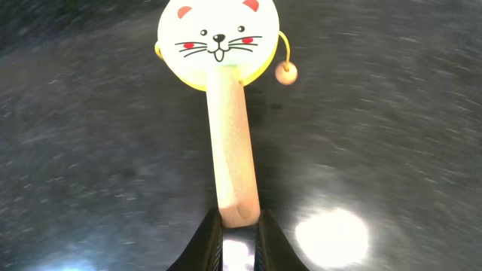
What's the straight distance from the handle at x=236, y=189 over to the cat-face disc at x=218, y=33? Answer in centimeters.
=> around 5.3 cm
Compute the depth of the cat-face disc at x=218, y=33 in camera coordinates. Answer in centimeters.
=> around 8.4 cm
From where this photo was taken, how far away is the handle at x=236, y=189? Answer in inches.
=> around 3.2 in
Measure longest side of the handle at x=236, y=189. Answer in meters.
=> around 0.053 m
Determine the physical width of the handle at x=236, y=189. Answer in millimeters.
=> around 13 mm
